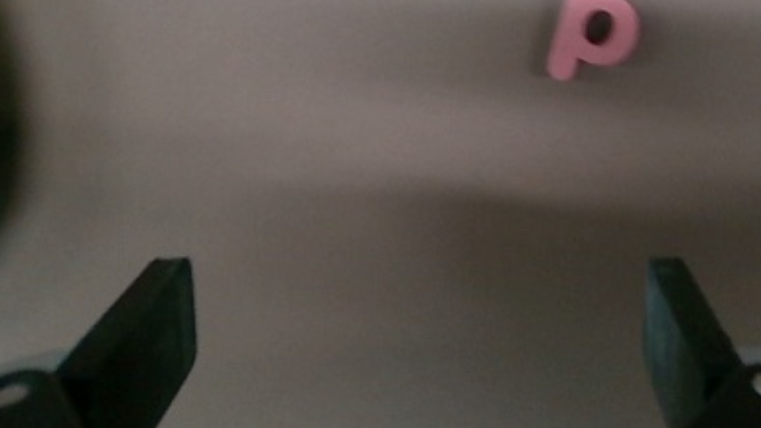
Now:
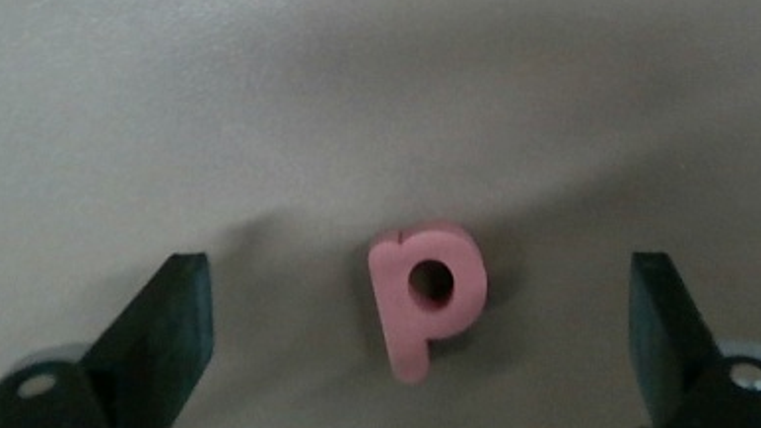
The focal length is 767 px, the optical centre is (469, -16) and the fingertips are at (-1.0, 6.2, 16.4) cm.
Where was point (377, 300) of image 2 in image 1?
[559, 19]
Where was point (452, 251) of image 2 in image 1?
[621, 13]
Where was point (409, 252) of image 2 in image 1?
[594, 0]
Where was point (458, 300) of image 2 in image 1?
[613, 44]
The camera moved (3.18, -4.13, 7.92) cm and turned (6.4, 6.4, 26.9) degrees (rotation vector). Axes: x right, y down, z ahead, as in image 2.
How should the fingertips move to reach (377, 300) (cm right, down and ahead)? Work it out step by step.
In image 1: (559, 19)
Lens distortion: small
With the camera's turn undone = (559, 19) rotated by (-6.4, -6.4, -26.9) degrees = (502, 77)
Disparity in y = 77 - 300 = -223 px
Pixels from centre = 77 - (-16) = 93 px
Depth = (focal length * move down - pixels from centre * move ahead) / disparity = (767 * (-4.13) - 93 * 7.92) / (-223) = (-3167.71 - 736.56) / (-223) = -3904.27 / (-223) = 17.5 cm
Right of the camera = (x - centre x) * depth / focal length = (377 - 469) * 17.5 / 767 = -2.1 cm
Down from the camera = (y - centre y) * depth / focal length = (300 - (-16)) * 17.5 / 767 = 7.2 cm
From the fingertips = (right, down, depth) - fingertips = (-2.1, 7.2, 17.5) - (-1.0, 6.2, 16.4) = (-1.1, 1.0, 1.1) cm
Between the fingers? maybe
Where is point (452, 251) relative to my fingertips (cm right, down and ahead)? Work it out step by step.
In image 1: (621, 13)
Lens distortion: small
With the camera's turn undone = (621, 13) rotated by (-6.4, -6.4, -26.9) degrees = (553, 43)
Disparity in y = 43 - 251 = -208 px
Pixels from centre = 43 - (-16) = 59 px
Depth = (focal length * move down - pixels from centre * move ahead) / disparity = (767 * (-4.13) - 59 * 7.92) / (-208) = (-3167.71 - 467.28) / (-208) = -3634.99 / (-208) = 17.5 cm
Right of the camera = (x - centre x) * depth / focal length = (452 - 469) * 17.5 / 767 = -0.4 cm
Down from the camera = (y - centre y) * depth / focal length = (251 - (-16)) * 17.5 / 767 = 6.1 cm
From the fingertips = (right, down, depth) - fingertips = (-0.4, 6.1, 17.5) - (-1.0, 6.2, 16.4) = (0.6, -0.1, 1.1) cm
Between the fingers? maybe
